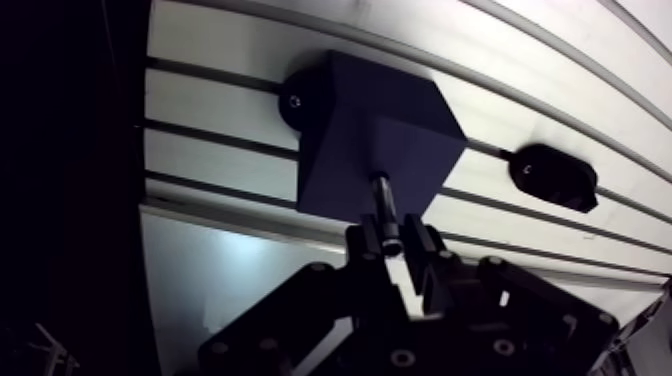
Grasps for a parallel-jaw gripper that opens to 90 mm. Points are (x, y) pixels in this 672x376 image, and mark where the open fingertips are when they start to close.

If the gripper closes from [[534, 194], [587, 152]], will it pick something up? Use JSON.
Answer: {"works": true}

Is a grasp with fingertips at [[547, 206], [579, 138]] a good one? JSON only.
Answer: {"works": true}

